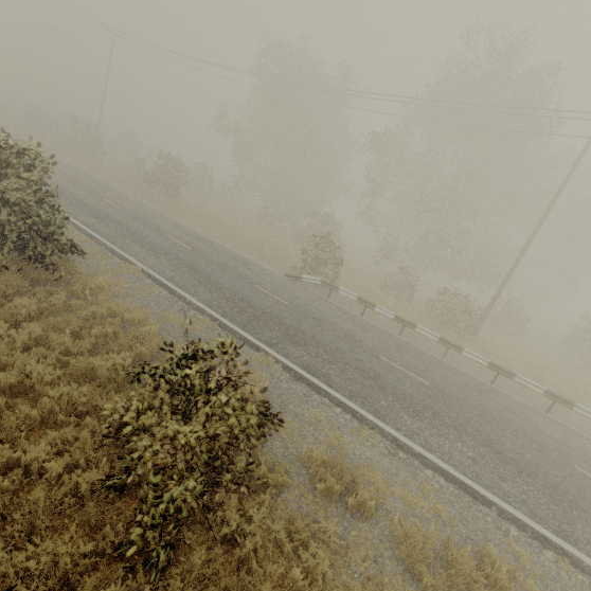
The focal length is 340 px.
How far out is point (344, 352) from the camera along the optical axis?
11151mm

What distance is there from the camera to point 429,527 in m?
6.02

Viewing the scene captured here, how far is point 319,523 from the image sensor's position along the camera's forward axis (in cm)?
536

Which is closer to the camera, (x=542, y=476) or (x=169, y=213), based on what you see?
(x=542, y=476)

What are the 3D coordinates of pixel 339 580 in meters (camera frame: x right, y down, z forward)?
(0.62, 4.03, 4.72)

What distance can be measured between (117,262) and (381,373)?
9.75 meters

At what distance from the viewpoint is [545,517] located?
7.13 m

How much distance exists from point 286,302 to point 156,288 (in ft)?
16.4

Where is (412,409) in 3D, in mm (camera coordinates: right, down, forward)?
(3187, 3115, 9276)

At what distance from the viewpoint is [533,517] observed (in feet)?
23.0

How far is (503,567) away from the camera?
5.37 meters

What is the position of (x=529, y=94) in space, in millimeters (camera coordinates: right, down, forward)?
(14759, -12682, 22091)

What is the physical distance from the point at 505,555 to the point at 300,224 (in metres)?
26.5

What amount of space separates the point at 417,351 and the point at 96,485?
40.5 ft

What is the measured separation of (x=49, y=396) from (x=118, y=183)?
25.3 metres

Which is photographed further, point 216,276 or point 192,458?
point 216,276

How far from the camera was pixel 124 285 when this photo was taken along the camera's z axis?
10.6 m

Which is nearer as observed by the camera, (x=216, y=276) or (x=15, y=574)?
(x=15, y=574)

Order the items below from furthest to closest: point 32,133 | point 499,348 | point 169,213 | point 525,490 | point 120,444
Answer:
point 32,133, point 169,213, point 499,348, point 525,490, point 120,444

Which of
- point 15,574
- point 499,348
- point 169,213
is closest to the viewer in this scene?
point 15,574

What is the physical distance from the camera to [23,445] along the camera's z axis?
15.5 feet
